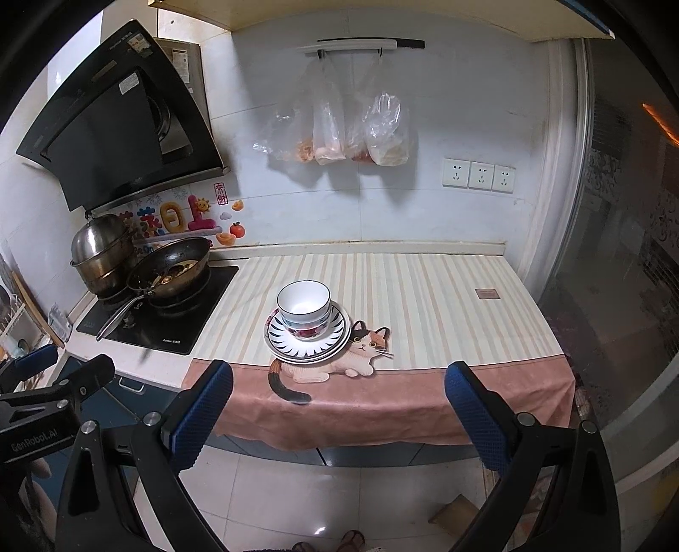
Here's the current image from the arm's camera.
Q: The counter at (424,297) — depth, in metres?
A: 0.703 m
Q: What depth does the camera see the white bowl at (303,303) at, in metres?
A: 0.572 m
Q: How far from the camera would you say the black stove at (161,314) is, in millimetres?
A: 702 mm
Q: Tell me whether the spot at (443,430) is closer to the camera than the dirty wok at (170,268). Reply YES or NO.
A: YES
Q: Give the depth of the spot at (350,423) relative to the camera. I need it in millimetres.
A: 492 mm
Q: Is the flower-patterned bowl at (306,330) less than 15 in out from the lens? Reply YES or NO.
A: NO
